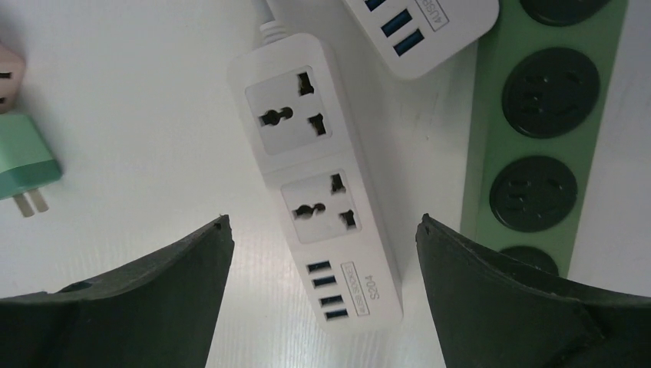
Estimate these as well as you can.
Identify whether the white power strip at (283, 77) is left or right of the gripper in the image.
=> left
Under 200 millimetres from my fingertips to the green power strip at (548, 49)?
=> yes
Please report the left/right offset of the teal plug at (30, 169) from the gripper. (in mm) No need to be exact.
=> 178 millimetres to the left
What's the camera's distance to the white power strip at (283, 77) (mm)? No need to be exact.
=> about 151 millimetres
Report the distance the teal plug at (30, 169) lies ahead of the fingertips along the gripper's heading. (in mm) No need to be exact.
=> about 51 millimetres
